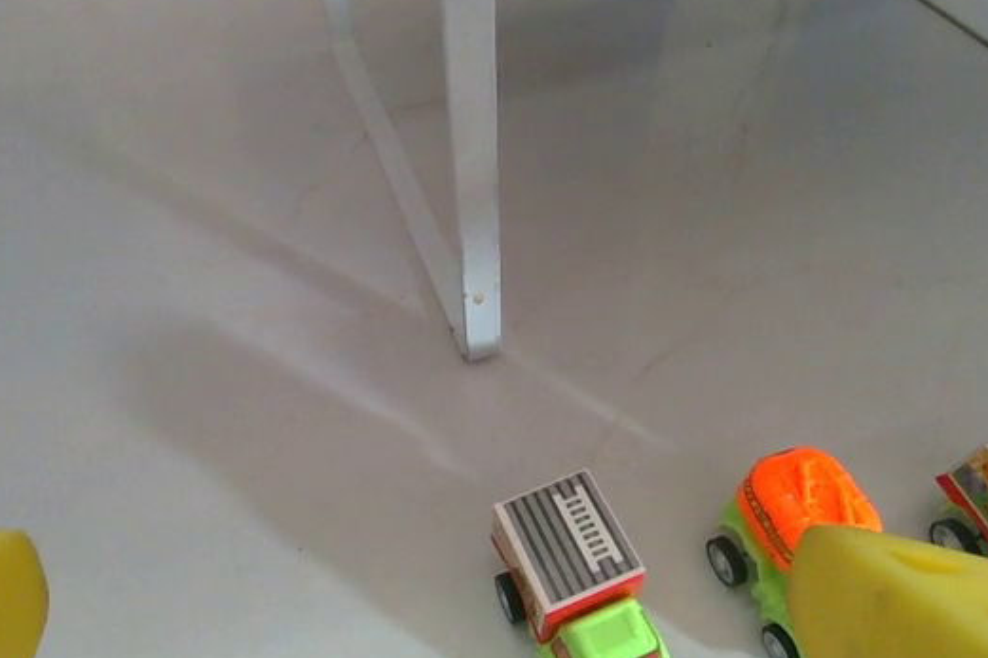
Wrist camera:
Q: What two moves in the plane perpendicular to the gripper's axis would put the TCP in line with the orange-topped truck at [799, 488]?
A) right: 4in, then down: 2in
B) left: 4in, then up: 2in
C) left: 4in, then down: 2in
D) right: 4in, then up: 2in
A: A)
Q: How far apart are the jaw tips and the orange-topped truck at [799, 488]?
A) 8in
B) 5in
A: B)
